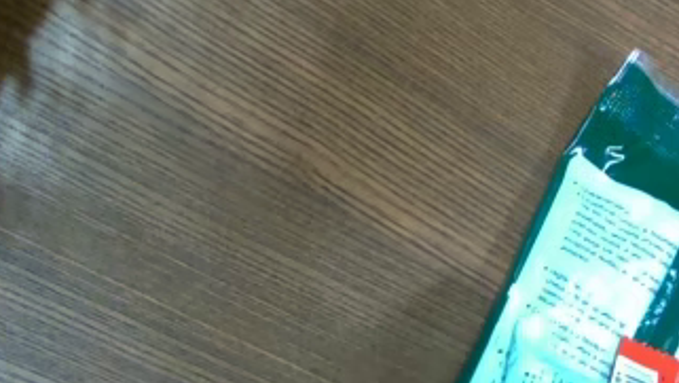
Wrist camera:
The camera depth at point (343, 337) is 240 mm.
Between point (309, 250) and point (153, 115), the distance is 70 mm.
From the lens, point (292, 250) is about 238 mm away.
